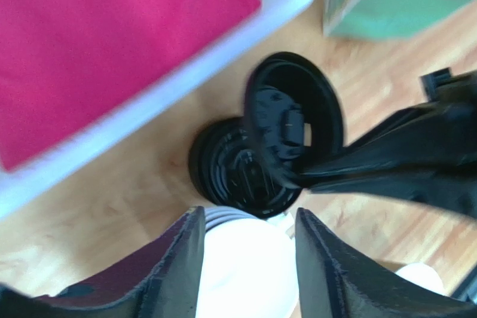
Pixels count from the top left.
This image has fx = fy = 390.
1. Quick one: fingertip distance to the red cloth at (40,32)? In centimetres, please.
It's 21.0 cm.
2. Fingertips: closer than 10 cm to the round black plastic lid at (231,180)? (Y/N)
N
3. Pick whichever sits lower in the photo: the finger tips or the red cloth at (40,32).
In the photo, the finger tips appear lower than the red cloth at (40,32).
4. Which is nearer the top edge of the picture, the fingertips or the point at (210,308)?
The fingertips are nearer the top of the picture than the point at (210,308).
